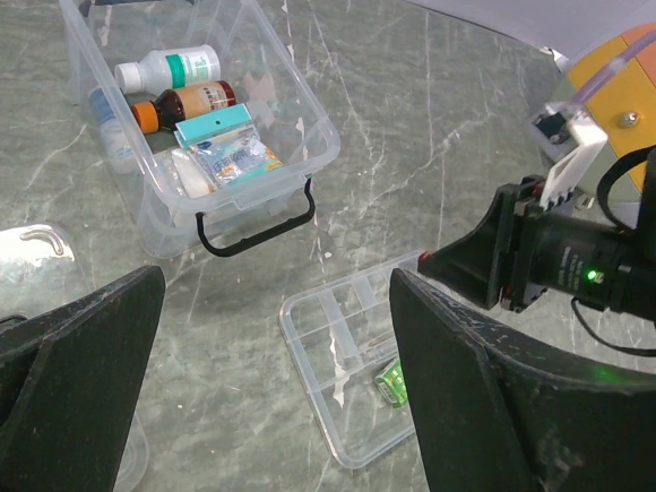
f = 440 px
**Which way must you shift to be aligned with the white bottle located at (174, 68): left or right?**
left

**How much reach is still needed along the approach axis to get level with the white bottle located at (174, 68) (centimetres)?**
31.5 cm

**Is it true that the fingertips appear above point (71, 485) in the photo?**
yes

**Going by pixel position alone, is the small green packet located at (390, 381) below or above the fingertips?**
below

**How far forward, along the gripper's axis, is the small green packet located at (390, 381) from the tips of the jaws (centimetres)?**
7.6 cm

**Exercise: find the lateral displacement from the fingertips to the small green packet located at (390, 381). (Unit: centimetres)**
9.2 cm to the right

